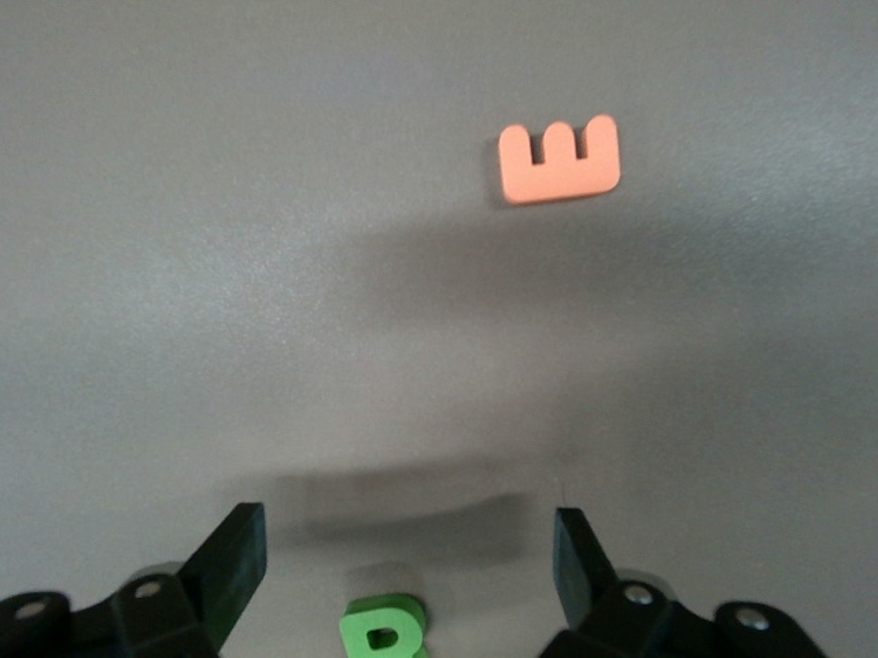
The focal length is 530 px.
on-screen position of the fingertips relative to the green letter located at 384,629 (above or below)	above
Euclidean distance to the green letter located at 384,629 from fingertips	0.03 meters
